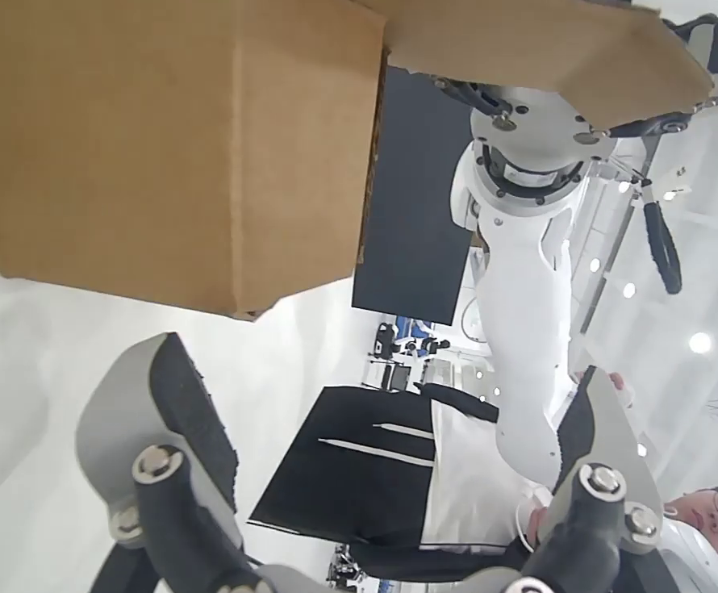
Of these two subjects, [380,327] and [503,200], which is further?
[380,327]

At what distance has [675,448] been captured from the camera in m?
6.90

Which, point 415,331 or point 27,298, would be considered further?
point 415,331

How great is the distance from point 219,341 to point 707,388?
1006.5 cm

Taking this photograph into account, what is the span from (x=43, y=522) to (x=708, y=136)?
12.64 m

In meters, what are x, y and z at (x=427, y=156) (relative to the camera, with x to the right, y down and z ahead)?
(0.185, -0.370, 1.070)

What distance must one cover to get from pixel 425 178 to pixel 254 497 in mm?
937

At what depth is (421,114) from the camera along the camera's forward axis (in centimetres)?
104.5

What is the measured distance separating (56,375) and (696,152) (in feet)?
41.74

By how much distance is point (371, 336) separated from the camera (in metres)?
6.54

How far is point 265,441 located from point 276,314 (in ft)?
0.42

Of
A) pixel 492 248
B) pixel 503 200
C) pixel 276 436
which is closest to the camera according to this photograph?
pixel 503 200

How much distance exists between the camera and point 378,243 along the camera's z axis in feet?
3.85

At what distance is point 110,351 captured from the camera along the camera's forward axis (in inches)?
6.78

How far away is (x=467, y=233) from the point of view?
3.673 feet

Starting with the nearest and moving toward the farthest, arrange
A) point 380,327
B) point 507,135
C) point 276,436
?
point 507,135 < point 276,436 < point 380,327

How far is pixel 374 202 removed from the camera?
1.13 metres

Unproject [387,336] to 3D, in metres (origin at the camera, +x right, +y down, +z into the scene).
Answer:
(0.518, 0.725, 6.923)

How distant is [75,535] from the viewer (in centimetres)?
15.6

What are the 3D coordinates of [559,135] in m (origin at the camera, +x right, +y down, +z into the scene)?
(0.098, -0.079, 0.192)

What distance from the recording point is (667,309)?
26.494ft

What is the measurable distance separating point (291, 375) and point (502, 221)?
0.26m

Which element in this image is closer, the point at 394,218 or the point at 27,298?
the point at 27,298
